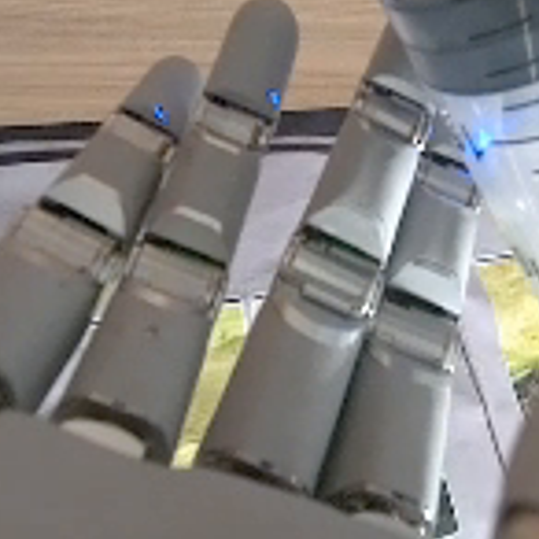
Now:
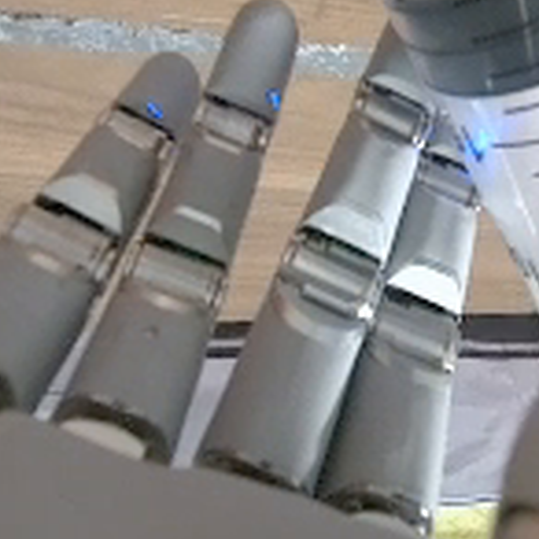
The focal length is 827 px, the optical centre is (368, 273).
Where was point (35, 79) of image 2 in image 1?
out of view
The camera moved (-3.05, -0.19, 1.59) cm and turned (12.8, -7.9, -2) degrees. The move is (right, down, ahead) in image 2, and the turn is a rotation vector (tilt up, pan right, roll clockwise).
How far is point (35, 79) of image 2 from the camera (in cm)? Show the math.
In image 1: out of view, so can't triangulate
Estimated depth ≈ 33.4 cm
